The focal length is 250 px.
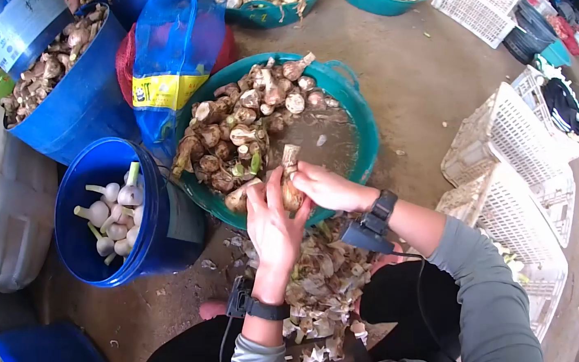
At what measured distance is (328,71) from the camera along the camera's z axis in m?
0.71

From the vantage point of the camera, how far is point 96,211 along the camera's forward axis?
1.604ft

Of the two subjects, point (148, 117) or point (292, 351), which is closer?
point (292, 351)

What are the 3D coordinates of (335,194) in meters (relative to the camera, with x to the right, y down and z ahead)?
(0.060, 0.018, 0.326)

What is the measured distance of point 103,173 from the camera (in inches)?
20.33

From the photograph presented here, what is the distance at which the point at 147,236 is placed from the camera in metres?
0.39

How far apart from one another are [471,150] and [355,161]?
385 mm

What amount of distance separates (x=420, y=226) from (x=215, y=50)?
0.71 m

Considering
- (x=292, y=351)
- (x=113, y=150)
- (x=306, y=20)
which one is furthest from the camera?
(x=306, y=20)

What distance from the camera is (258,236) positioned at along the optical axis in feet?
1.13

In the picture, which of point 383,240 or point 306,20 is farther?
point 306,20

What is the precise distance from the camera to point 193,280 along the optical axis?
69.1cm

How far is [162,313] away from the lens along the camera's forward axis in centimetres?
67.0

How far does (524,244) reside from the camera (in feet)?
1.91

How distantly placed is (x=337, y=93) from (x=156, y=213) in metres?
0.60

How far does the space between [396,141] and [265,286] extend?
0.75m

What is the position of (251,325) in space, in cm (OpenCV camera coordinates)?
(-5.4, 20.1, 30.8)

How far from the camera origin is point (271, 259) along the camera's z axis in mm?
333

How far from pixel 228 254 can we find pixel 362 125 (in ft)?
1.78

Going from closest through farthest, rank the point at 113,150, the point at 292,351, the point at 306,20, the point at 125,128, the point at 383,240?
the point at 383,240 < the point at 113,150 < the point at 292,351 < the point at 125,128 < the point at 306,20

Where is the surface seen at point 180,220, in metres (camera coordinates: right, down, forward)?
(-0.251, 0.087, 0.537)

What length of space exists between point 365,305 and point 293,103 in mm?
610
